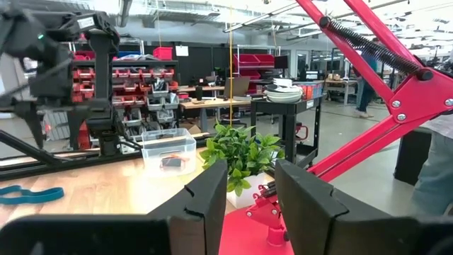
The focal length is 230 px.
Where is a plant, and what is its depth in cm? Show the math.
Location: (249, 155)
Opposite edges: (215, 128), (261, 172)
Apparent span = √((261 − 215)² + (172 − 128)²) = 64 px
Real span ≈ 11.3 cm
Depth = focal length × real span ÷ apparent span = 230 × 11.3 ÷ 64 = 40.6 cm
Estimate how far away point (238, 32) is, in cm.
503.9
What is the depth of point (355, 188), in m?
2.09
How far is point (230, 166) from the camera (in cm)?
38.5
